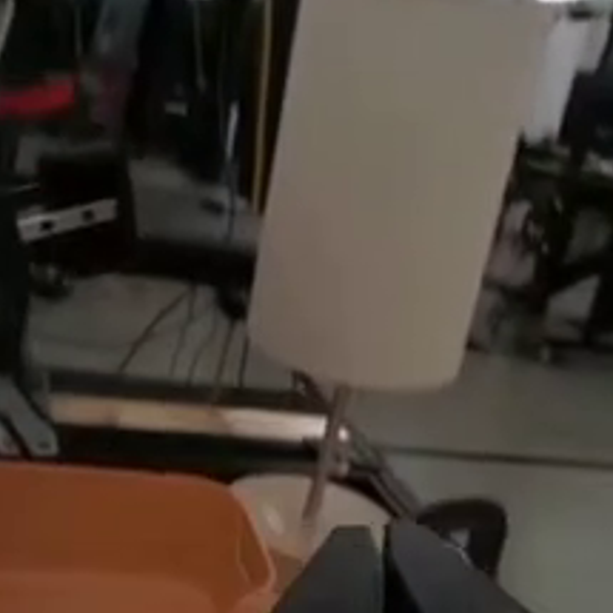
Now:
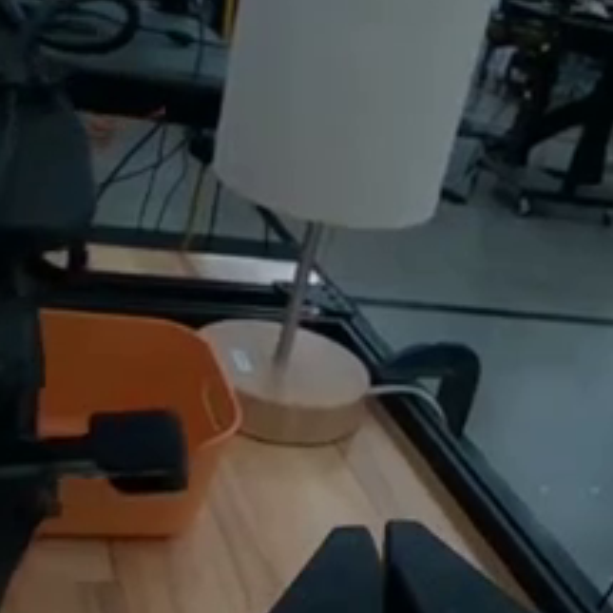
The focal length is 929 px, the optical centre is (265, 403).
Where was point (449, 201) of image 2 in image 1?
[472, 350]
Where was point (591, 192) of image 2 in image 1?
[611, 340]
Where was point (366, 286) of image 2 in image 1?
[392, 434]
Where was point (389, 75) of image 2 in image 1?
[411, 248]
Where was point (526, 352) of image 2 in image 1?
[554, 502]
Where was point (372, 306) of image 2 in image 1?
[398, 455]
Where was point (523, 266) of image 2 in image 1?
[546, 413]
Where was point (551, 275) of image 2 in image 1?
[575, 422]
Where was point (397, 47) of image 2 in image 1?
[419, 223]
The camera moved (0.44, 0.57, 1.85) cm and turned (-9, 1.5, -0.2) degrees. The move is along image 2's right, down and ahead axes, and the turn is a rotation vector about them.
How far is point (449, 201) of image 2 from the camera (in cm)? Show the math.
Same point in image 1: (472, 350)
Lens distortion: small
With the camera's turn undone = (472, 350) rotated by (9, -1.5, 0.2) degrees = (451, 202)
Shift in x = 451 - 449 = 2 px, too small to triangulate
Depth by eye ~ 460.5 cm
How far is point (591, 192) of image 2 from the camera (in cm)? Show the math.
Same point in image 1: (611, 340)
Lens distortion: small
With the camera's turn undone = (611, 340) rotated by (9, -1.5, 0.2) degrees = (592, 193)
Shift in x = 592 - 591 = 1 px, too small to triangulate
Depth by eye ~ 496.6 cm
